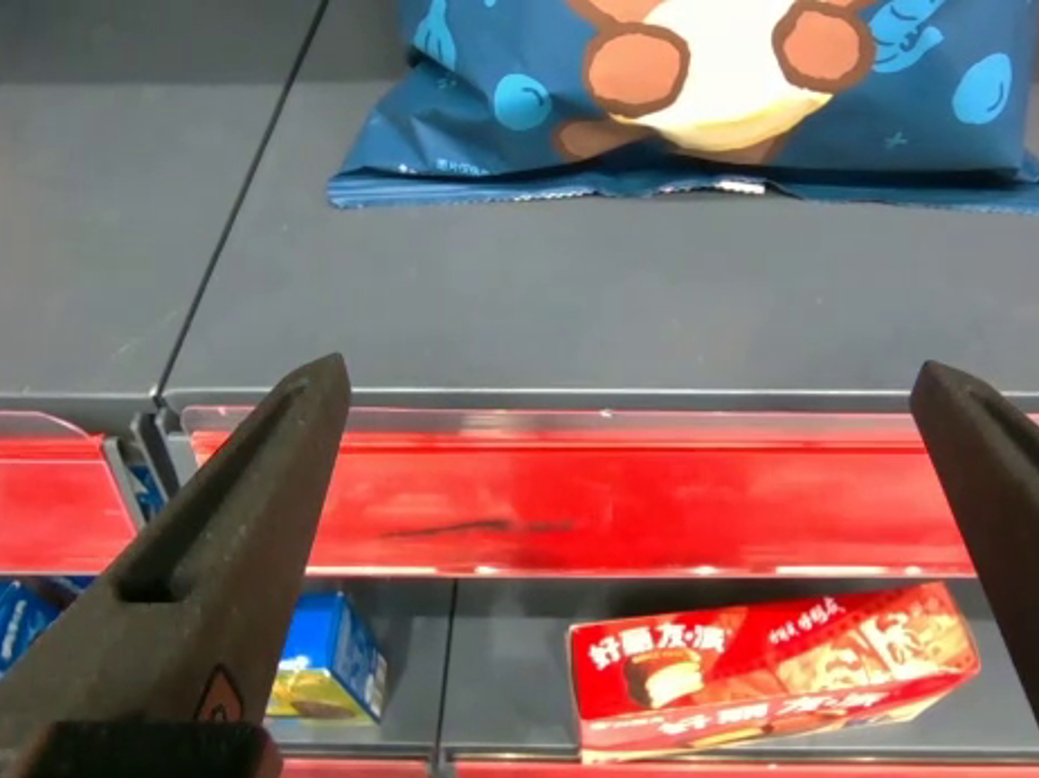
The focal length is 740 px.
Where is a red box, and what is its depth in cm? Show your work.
Position in the image: (770, 662)
Edge pixels: (577, 695), (977, 648)
Size in pixels = √((977 − 577)² + (695 − 648)²) = 403 px
Physical size ≈ 24.1 cm
Distance = focal length × physical size ÷ size in pixels = 740 × 24.1 ÷ 403 = 44.3 cm
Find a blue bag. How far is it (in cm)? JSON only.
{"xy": [700, 91], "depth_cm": 17.8}
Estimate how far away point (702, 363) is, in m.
0.180
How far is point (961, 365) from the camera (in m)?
0.180
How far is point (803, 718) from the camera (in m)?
0.469
